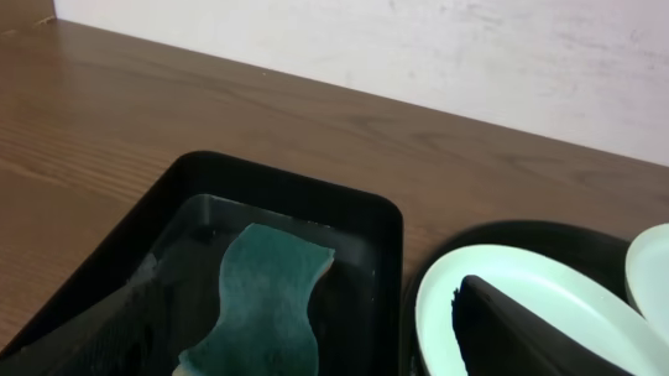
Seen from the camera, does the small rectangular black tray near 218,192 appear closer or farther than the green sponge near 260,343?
Farther.
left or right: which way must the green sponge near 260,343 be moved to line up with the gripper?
Right.
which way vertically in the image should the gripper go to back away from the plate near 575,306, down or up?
Up.
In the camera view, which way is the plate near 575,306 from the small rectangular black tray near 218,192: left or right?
Right.
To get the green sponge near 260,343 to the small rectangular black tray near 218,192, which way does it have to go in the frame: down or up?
Up.
